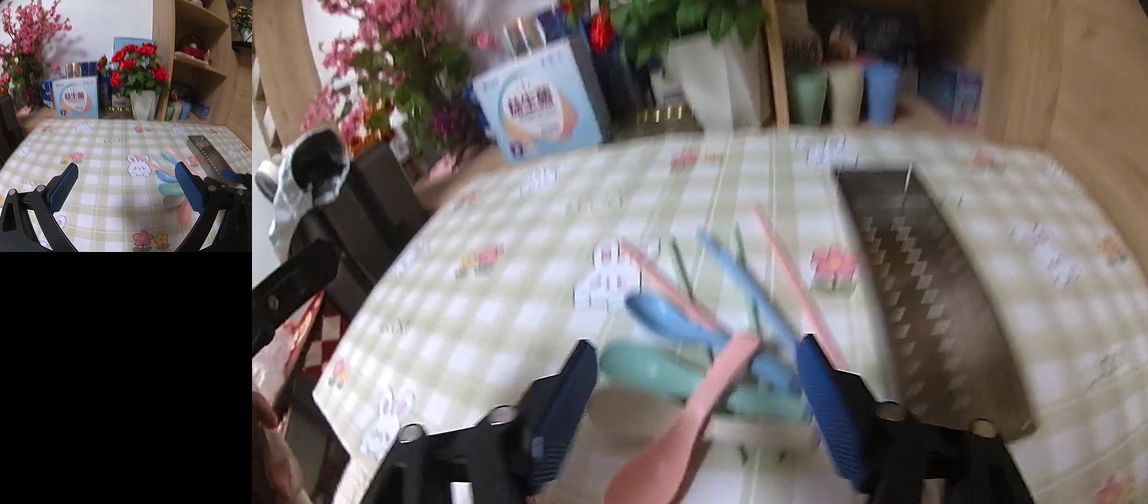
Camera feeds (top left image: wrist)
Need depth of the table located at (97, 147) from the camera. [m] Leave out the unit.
0.423
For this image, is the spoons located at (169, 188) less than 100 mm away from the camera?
No.
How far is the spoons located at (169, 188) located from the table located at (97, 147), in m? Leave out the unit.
0.281
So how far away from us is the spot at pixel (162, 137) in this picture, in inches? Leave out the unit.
19.6
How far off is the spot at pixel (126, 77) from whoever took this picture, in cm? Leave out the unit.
48.9
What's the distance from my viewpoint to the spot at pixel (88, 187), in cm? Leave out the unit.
27.3
